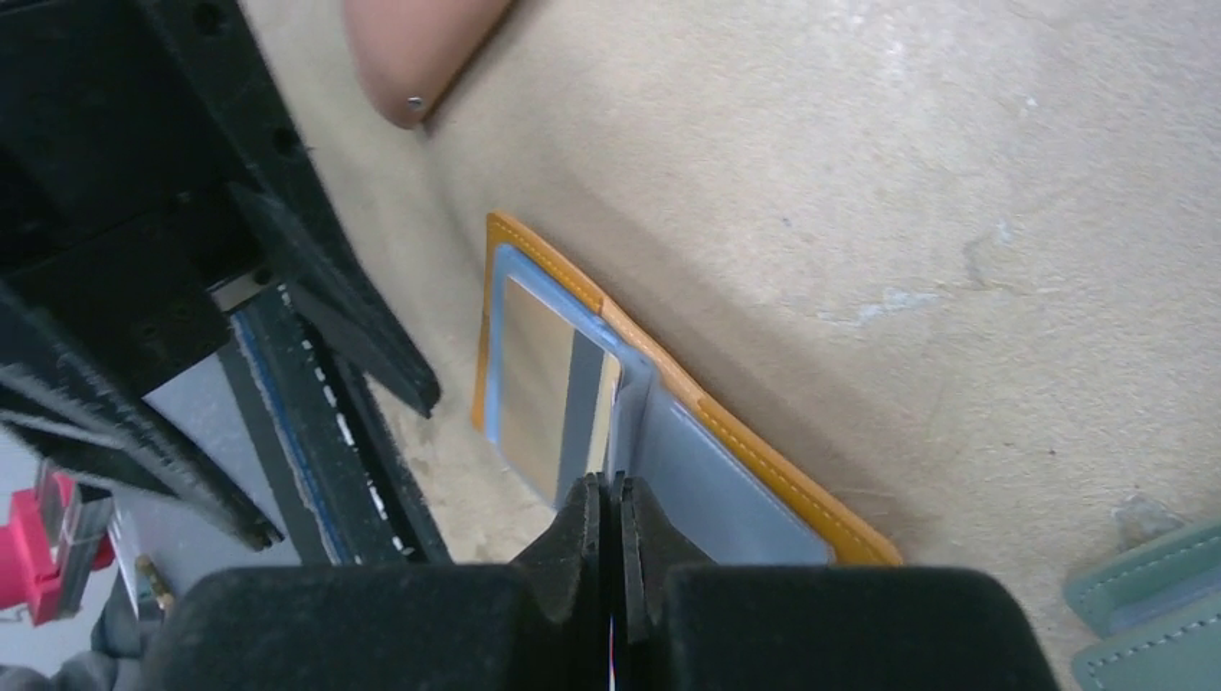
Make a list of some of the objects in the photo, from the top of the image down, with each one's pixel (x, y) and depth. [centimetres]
brown leather case: [408, 53], 23.6 cm
green wallet: [1155, 608], 12.2 cm

